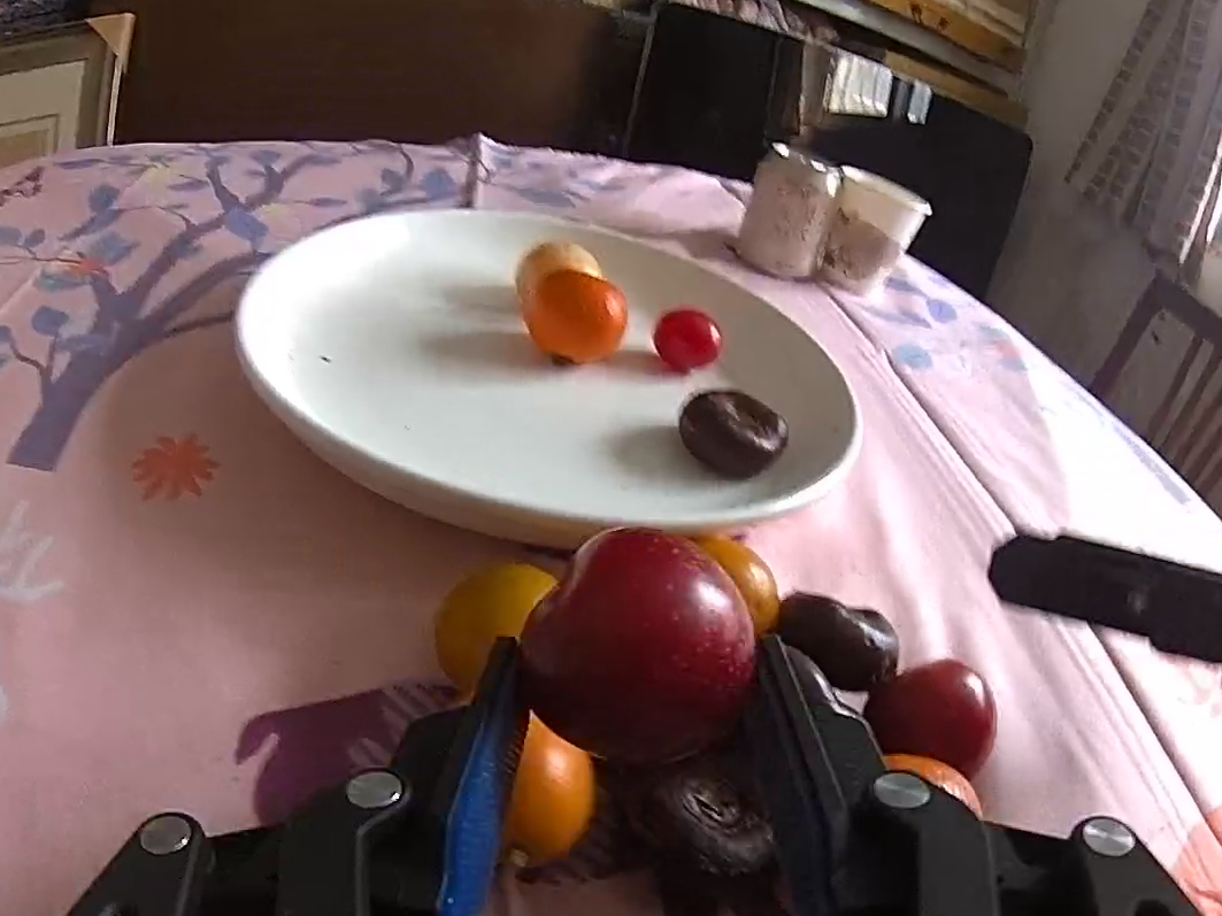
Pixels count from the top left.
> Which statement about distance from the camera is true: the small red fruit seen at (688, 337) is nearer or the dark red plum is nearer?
The dark red plum is nearer.
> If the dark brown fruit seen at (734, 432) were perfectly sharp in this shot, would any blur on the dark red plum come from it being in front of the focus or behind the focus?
In front of the focus.
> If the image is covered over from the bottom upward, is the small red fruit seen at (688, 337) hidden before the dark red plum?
No.
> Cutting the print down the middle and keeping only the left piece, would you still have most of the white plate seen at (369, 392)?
Yes.
